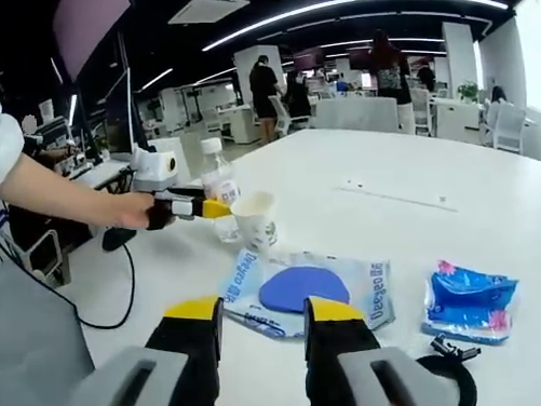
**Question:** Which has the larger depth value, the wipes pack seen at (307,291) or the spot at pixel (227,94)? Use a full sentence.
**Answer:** Between the spot at pixel (227,94) and the wipes pack seen at (307,291), the one that lies farther from the camera is the spot at pixel (227,94).

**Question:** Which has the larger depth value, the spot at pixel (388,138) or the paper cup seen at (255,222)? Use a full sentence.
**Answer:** Between the paper cup seen at (255,222) and the spot at pixel (388,138), the one that lies farther from the camera is the spot at pixel (388,138).

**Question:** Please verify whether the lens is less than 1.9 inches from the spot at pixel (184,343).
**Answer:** no

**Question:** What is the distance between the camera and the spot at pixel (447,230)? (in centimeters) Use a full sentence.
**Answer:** From where the picture was taken, the spot at pixel (447,230) is about 30.5 centimeters away.

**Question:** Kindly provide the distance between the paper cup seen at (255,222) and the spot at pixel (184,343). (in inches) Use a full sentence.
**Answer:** The actual distance between the paper cup seen at (255,222) and the spot at pixel (184,343) is close to 10.0 inches.

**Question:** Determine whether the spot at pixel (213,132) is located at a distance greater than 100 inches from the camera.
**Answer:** yes

